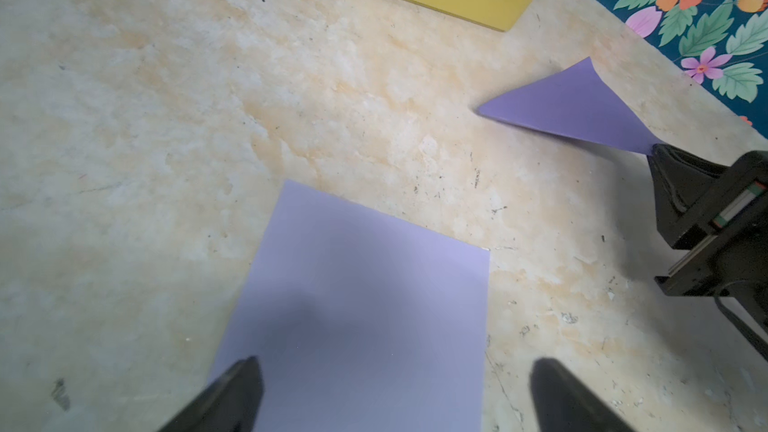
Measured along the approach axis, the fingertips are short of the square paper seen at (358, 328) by 0.058 meters.
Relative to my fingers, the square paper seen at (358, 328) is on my left.
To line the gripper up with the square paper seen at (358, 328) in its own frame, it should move 0.024 meters left and 0.046 meters down.
